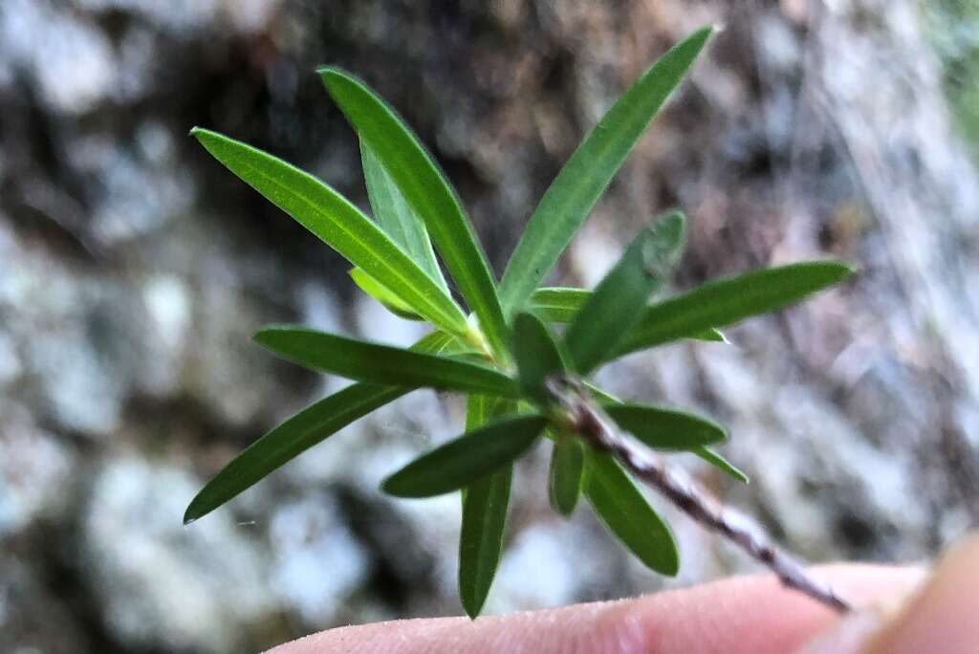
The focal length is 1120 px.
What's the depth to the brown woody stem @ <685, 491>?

Roughly 3.2 in from the viewpoint.

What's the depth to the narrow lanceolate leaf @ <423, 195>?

Roughly 3.3 in from the viewpoint.

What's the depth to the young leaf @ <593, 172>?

Roughly 3.5 in from the viewpoint.

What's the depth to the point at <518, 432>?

Roughly 3.1 in from the viewpoint.

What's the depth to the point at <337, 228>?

Roughly 3.4 in from the viewpoint.

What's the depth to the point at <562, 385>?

Roughly 3.1 in from the viewpoint.

